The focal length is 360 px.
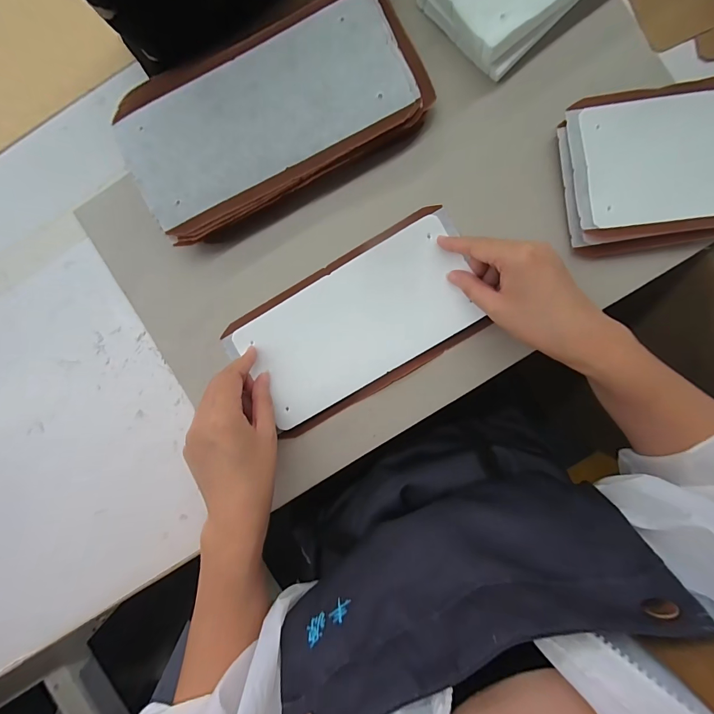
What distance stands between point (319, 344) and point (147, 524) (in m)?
0.250

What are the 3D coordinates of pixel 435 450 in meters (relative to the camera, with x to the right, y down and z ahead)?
(0.085, 0.099, 0.404)

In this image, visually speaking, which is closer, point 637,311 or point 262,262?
point 262,262

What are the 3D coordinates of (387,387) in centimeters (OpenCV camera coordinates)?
(2.9, 2.7, 35.4)

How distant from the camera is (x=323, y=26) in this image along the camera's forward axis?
289 mm

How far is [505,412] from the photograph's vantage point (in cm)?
54.5

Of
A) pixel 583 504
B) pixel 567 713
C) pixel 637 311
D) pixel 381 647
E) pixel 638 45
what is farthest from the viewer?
pixel 637 311

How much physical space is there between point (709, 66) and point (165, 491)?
654 mm

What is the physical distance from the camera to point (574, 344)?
0.266 meters

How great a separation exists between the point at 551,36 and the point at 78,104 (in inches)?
18.22

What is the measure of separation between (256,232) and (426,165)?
18.3cm

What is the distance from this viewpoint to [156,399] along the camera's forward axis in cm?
36.3

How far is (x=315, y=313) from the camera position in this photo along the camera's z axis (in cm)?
35.2

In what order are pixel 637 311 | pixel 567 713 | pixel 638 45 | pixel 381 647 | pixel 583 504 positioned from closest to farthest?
pixel 567 713 < pixel 381 647 < pixel 583 504 < pixel 638 45 < pixel 637 311

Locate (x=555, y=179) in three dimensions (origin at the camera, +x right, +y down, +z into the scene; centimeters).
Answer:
(18.4, -16.7, 32.6)

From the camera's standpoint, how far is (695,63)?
31.5 cm

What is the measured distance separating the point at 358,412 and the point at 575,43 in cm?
40.2

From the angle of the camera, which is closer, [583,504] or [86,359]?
[583,504]

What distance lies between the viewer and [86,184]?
0.345 metres

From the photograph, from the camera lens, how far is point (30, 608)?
38.7 cm

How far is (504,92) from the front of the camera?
1.079 feet

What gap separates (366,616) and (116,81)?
51.4 centimetres

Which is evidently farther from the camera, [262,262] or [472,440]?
[472,440]
